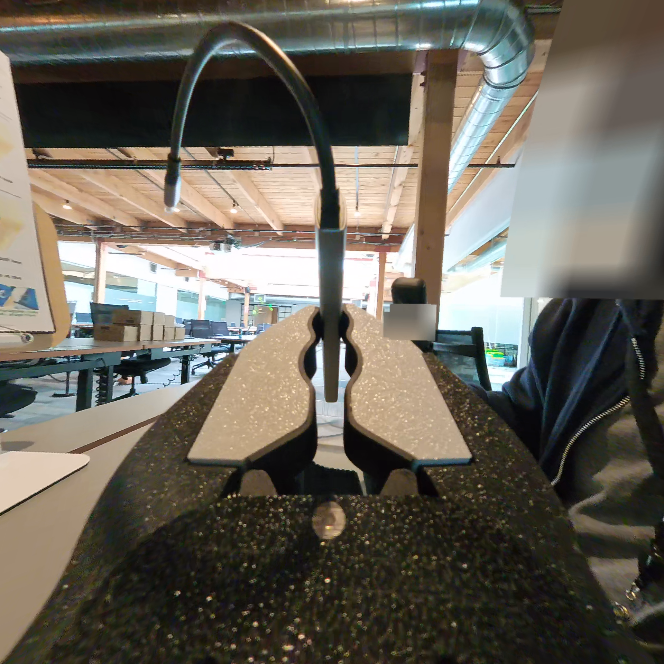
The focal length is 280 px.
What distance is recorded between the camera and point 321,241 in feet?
0.27

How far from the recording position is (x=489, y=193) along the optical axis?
12.698 ft

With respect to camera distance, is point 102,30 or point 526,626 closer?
point 526,626

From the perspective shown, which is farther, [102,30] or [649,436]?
[102,30]

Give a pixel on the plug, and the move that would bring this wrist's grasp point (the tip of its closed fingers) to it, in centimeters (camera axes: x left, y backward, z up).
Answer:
(172, 188), offset (6.8, 2.3, 5.0)

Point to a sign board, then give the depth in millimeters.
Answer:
(25, 215), 408 millimeters

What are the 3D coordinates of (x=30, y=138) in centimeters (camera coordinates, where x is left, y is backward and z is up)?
(256.6, -237.4, 164.6)

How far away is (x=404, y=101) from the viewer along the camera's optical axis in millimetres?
2040

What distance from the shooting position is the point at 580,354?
322 mm

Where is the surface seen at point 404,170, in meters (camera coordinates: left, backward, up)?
(-0.977, -3.774, 2.190)

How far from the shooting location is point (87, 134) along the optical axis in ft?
7.60

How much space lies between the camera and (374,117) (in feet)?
6.77

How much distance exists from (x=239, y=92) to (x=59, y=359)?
2.28 m

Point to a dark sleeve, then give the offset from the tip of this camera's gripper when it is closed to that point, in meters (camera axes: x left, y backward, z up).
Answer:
(560, 377), offset (-0.279, -0.196, -0.067)

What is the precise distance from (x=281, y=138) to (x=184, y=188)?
3.74 metres

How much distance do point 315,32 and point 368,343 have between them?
2282mm

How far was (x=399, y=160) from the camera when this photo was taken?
3589 millimetres

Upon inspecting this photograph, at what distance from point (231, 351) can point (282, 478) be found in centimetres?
491.5

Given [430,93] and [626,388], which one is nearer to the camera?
[626,388]

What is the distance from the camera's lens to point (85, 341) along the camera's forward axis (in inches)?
82.39
